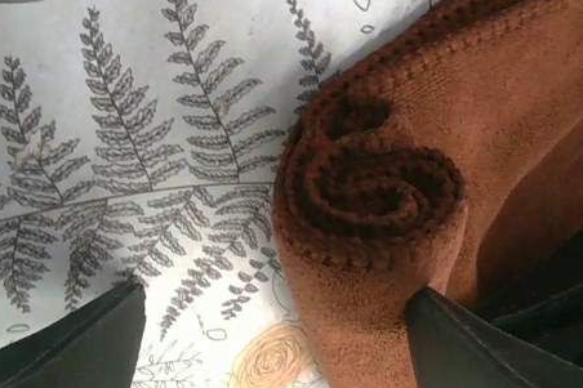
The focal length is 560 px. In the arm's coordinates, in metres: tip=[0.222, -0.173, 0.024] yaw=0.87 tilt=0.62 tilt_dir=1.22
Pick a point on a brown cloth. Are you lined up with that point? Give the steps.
Brown cloth: at (468, 145)
Where the gripper would land if lowered straight down: (233, 248)
Gap right in the image ≈ 0.081 m
Gap up in the image ≈ 0.016 m
Image right, in the arm's axes = (cos(yaw), sin(yaw)) = (cos(0.87), sin(0.87)) = (0.645, 0.764)
Image up, in the arm's axes = (-sin(yaw), cos(yaw)) = (-0.764, 0.645)
Move = gap right × image right + gap up × image up = 0.081 × (0.645, 0.764) + 0.016 × (-0.764, 0.645) = (0.040, 0.072) m
Target = tip + move = (0.222, -0.173) + (0.040, 0.072) = (0.262, -0.101) m
Length of the move = √(0.040² + 0.072²) = 0.082 m
Lined up (within 0.02 m)? 0.082 ≥ 0.02, so no
